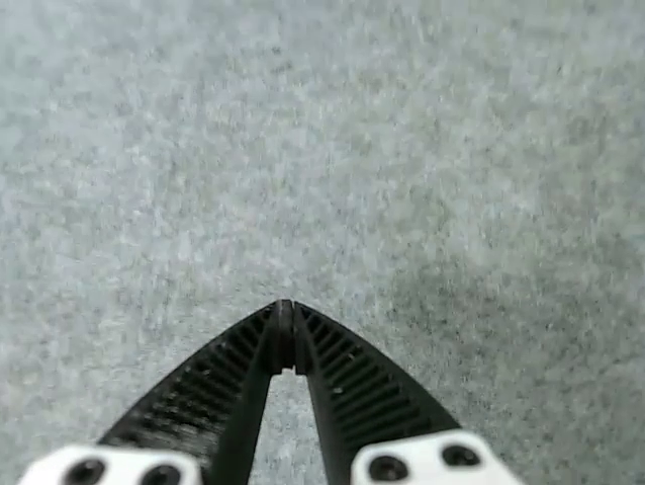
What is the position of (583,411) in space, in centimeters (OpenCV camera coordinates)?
(9.0, 5.8, 16.2)

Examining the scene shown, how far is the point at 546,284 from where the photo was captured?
0.177 metres

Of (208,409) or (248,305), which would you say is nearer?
(208,409)

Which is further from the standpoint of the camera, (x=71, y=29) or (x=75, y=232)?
(x=71, y=29)

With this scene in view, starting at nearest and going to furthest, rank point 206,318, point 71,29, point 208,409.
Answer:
point 208,409 < point 206,318 < point 71,29

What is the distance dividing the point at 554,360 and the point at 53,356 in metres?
0.210

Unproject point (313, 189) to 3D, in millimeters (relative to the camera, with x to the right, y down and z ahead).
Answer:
(-4, -24, 207)

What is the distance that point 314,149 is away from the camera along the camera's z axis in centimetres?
21.4

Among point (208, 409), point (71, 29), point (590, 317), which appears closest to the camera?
point (208, 409)

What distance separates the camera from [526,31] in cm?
21.2

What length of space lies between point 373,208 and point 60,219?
0.516 ft

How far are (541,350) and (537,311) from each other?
14mm

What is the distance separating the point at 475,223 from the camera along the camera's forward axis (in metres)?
0.189

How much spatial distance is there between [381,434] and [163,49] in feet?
0.779

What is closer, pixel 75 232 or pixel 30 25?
pixel 75 232

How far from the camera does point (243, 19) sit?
0.806 ft

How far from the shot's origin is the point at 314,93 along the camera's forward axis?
223 mm

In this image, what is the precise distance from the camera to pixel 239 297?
0.653 feet

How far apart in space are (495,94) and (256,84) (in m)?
0.114

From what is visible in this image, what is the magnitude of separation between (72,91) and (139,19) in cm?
5.5

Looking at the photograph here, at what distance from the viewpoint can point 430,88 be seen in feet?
0.696

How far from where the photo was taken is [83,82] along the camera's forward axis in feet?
0.825

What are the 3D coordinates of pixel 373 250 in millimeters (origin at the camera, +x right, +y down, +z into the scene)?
(21, 3, 193)
